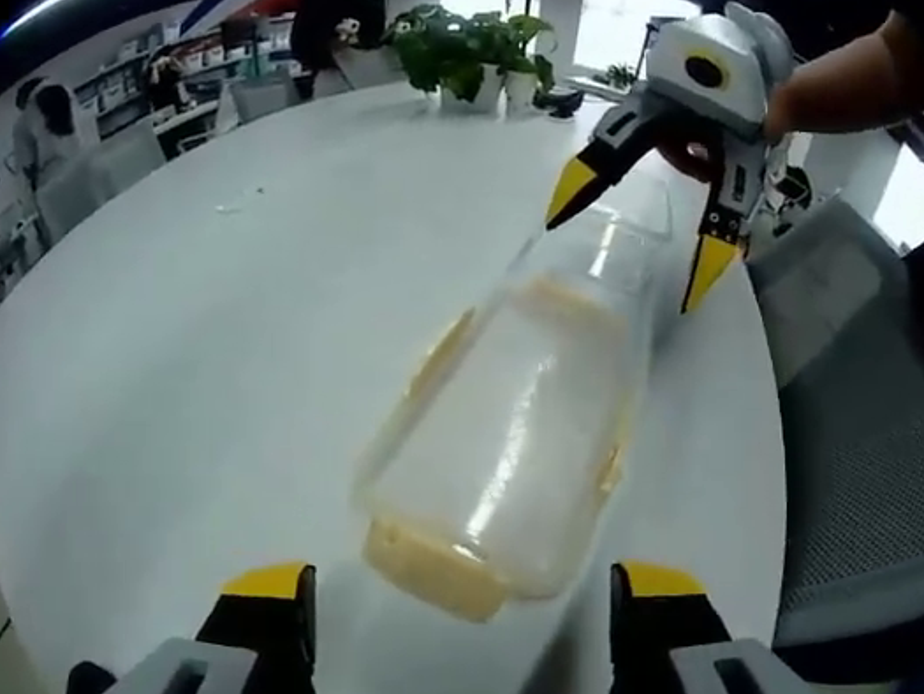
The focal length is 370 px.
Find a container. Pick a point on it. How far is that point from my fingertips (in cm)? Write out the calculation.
Where the fingertips would meet: at (472, 537), depth ≈ 12.4 cm
Container: at (488, 472), depth ≈ 17.6 cm
Ahead = object depth − fingertip depth = 17.6 − 12.4 = 5.2 cm
Right of the fingertips ≈ 0.7 cm
Down from the fingertips ≈ -1.2 cm
Total distance = √(ahead² + right² + down²) = √(5.2² + 0.7² + (-1.2)²) = 5.4 cm
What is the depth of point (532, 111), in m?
0.749
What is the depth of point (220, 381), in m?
0.192
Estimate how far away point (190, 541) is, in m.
0.134
